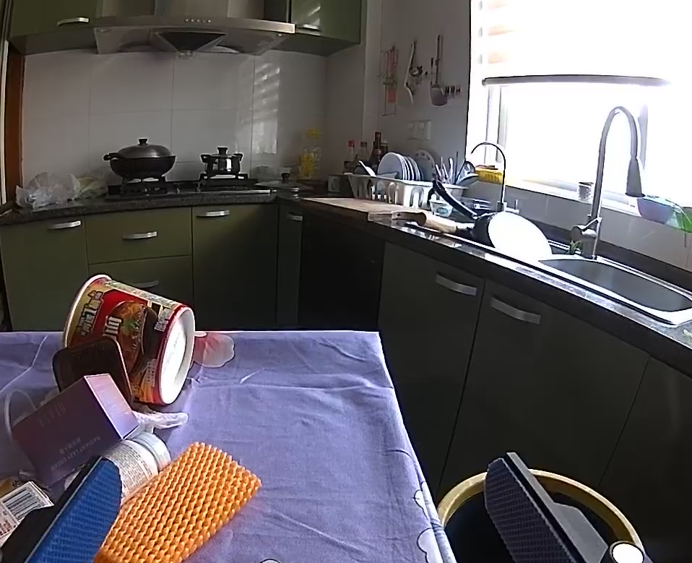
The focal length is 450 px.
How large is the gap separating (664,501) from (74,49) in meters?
2.794

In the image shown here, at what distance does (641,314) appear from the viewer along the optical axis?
2.087 feet

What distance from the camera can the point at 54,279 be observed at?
5.322ft

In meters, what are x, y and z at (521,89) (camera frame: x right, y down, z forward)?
(0.682, -0.749, 1.516)

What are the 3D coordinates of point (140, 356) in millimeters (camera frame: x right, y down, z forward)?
(-190, 67, 377)

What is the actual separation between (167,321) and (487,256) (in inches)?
28.50

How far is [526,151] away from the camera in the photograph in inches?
60.54

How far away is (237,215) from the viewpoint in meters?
1.941

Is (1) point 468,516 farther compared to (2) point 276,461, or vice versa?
(1) point 468,516

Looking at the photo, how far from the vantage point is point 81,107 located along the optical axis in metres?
1.897

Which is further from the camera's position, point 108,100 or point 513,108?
point 108,100

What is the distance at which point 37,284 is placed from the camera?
1.589 m

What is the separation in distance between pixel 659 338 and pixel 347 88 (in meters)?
2.129

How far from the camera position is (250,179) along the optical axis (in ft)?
7.111

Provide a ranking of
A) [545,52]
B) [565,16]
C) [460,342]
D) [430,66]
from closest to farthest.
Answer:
1. [460,342]
2. [565,16]
3. [545,52]
4. [430,66]

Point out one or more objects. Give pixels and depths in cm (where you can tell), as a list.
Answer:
- bin [485, 561]
- table [316, 413]: 45.1 cm

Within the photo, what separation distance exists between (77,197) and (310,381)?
1.900 m

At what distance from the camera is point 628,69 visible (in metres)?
1.090
